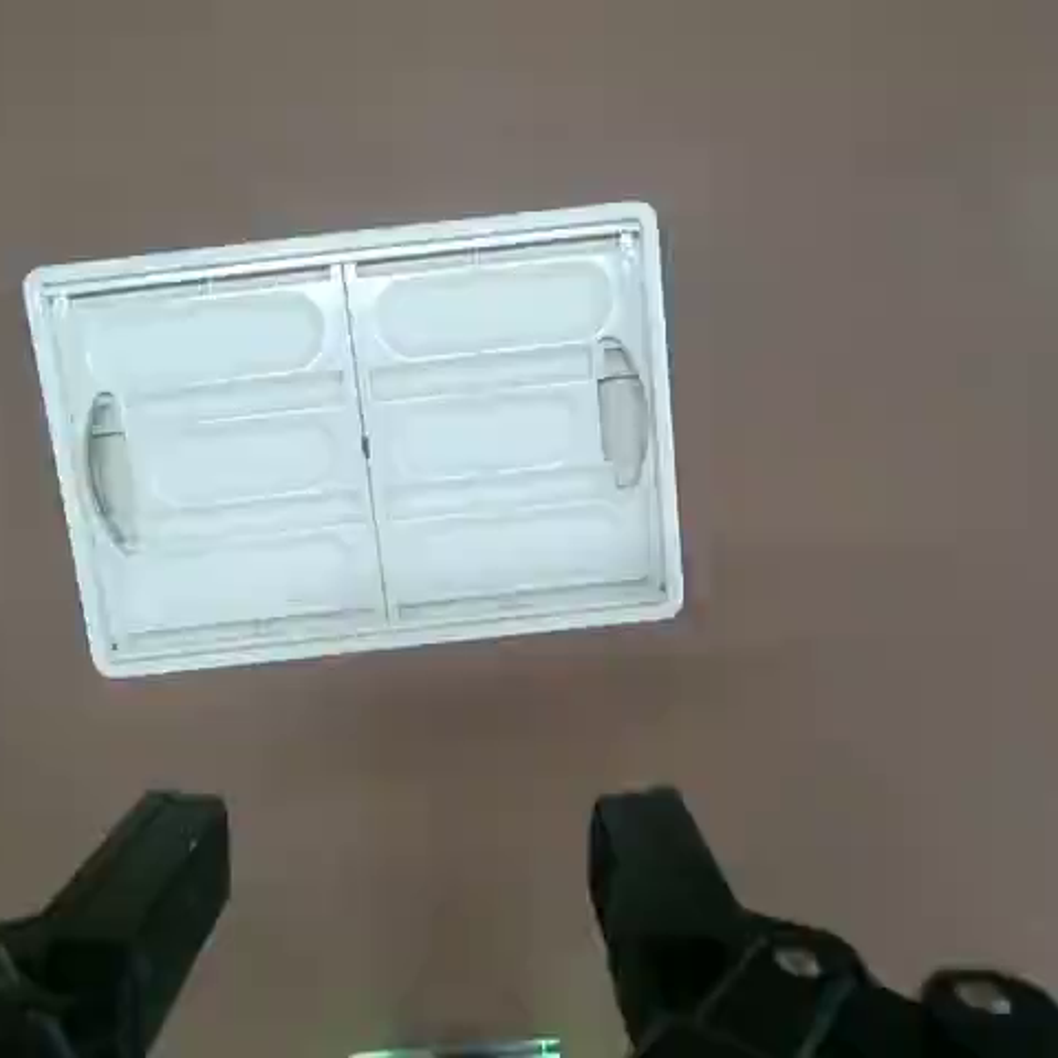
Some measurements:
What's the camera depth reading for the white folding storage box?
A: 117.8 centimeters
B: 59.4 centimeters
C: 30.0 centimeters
B
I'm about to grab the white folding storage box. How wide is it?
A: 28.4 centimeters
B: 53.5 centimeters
A
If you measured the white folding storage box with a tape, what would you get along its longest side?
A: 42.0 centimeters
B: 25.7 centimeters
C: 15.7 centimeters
A
